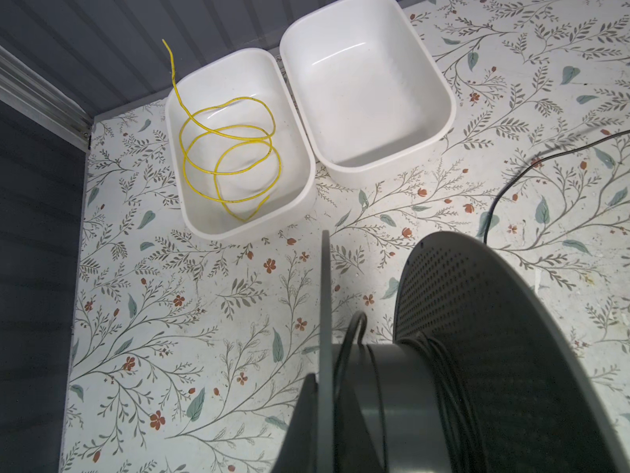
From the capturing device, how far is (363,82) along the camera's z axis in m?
0.389

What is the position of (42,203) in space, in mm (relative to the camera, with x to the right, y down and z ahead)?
(-429, -49, 436)

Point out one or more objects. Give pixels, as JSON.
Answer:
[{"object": "black cable", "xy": [439, 371]}, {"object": "yellow wire coil", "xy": [228, 164]}]

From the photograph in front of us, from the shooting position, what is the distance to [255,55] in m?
0.365

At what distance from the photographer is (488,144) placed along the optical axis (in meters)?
0.326

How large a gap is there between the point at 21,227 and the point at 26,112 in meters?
0.187

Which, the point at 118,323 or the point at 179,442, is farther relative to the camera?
the point at 118,323

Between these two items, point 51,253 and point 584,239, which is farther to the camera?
point 51,253

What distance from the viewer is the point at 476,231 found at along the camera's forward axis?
299 millimetres

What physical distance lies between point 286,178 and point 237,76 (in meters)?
0.159

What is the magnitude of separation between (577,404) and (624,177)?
0.370m

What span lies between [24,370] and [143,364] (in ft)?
0.553

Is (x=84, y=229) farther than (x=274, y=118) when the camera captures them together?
Yes

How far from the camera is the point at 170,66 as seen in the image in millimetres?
481

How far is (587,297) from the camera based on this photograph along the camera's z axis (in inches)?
10.14

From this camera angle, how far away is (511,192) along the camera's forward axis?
30.3 centimetres

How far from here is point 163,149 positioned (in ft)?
1.432

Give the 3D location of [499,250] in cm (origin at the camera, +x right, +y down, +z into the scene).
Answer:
(20.6, 1.5, 28.8)
